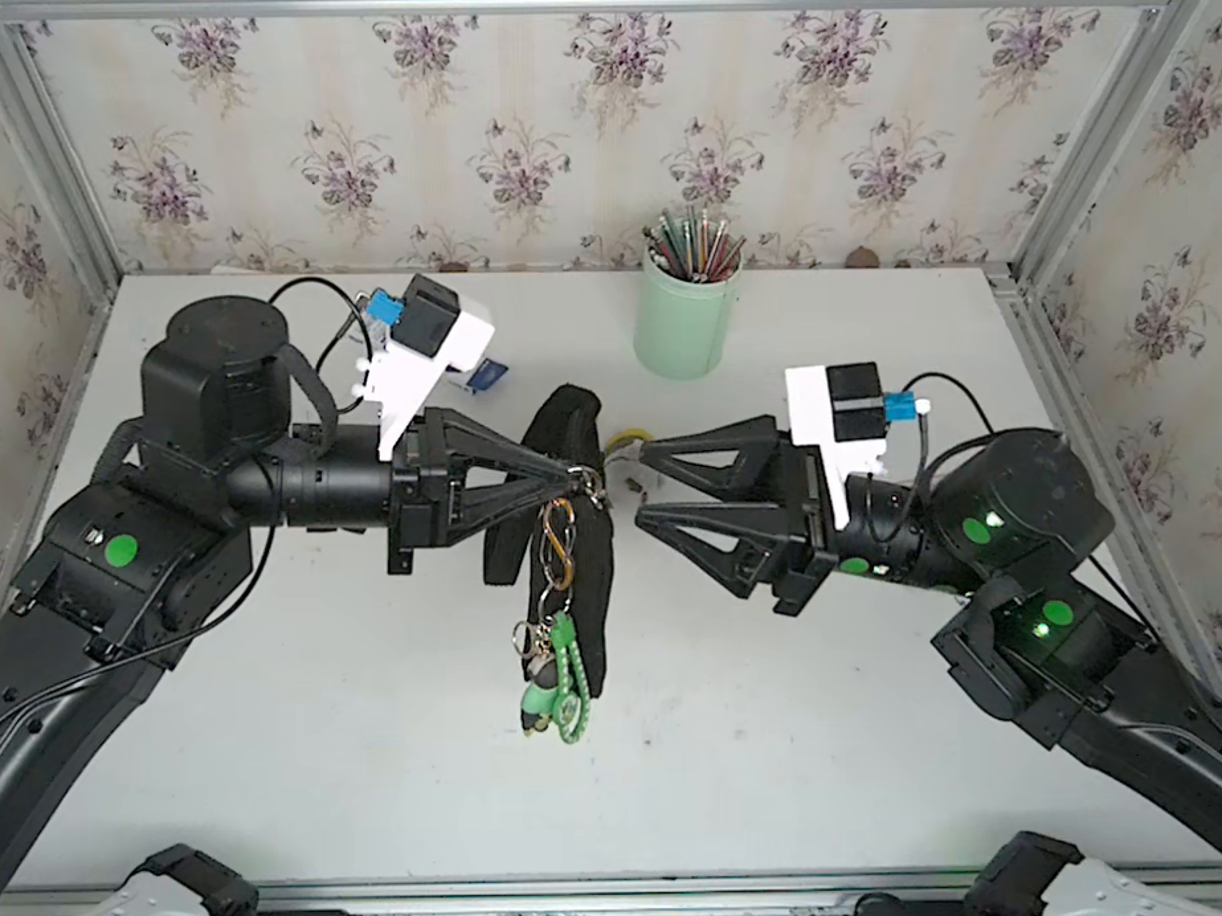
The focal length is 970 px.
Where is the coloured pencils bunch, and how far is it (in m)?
(698, 248), 1.073 m
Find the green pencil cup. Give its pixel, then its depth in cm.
(681, 334), 111.8 cm
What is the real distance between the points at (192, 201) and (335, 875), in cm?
78.6
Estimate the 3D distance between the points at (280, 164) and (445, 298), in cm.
74.4
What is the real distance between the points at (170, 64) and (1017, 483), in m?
0.95
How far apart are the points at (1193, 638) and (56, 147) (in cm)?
131.9
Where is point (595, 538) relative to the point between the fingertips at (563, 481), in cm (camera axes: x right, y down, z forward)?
1.9, 3.5, 1.4
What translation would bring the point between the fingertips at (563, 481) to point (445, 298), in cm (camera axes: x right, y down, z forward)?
-6.2, -10.1, -5.8
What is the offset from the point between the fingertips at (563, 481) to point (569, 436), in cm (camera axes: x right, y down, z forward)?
0.9, -1.2, 17.1
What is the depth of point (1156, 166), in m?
1.05
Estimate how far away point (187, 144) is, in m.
1.14
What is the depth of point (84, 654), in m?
0.42
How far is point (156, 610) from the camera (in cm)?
44.0
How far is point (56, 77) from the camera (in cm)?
106.7
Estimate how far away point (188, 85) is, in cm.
107.8
